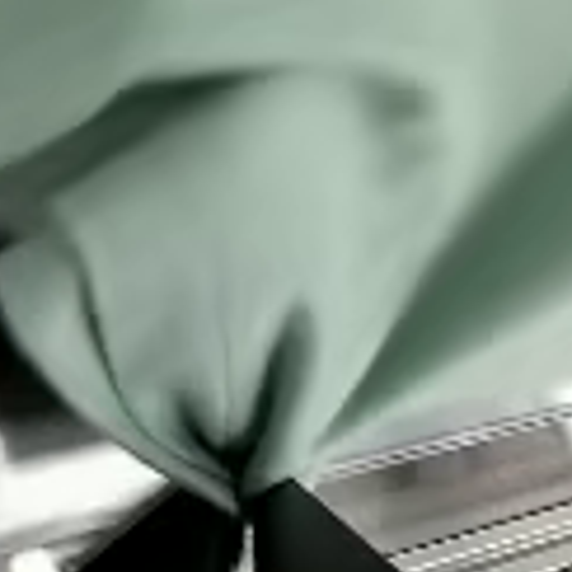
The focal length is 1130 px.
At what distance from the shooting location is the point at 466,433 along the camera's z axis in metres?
0.284

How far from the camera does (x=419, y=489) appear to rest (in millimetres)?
293

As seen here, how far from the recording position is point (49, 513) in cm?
22.6

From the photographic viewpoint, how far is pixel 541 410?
0.294 m

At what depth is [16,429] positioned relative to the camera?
8.07 inches

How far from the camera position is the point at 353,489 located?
27.7 cm

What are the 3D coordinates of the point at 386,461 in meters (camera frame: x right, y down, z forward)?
(0.025, 0.043, 0.276)

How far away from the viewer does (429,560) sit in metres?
0.317

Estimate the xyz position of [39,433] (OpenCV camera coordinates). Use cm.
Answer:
(-4.6, 2.8, 20.8)

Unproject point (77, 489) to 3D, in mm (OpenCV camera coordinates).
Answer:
(-42, 41, 225)

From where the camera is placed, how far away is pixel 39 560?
0.236m

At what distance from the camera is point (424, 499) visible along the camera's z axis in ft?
0.979
